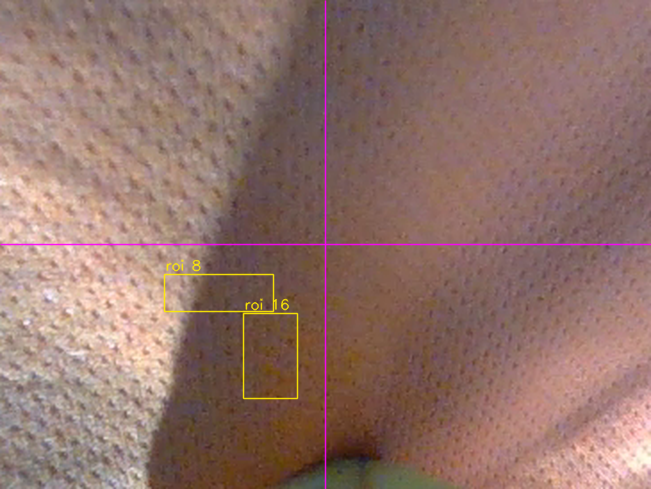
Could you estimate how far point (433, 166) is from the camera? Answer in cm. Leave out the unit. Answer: 7.8
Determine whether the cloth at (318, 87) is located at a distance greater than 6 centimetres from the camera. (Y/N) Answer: Y
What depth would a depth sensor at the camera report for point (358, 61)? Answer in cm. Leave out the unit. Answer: 7.1
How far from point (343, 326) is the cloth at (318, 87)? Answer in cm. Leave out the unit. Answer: 2.9
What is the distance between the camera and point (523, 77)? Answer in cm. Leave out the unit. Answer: 7.5
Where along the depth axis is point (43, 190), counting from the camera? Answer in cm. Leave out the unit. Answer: 7.0
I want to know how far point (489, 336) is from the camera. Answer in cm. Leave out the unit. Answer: 8.7
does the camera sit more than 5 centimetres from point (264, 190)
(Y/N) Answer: Y
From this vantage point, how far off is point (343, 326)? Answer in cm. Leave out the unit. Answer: 8.4
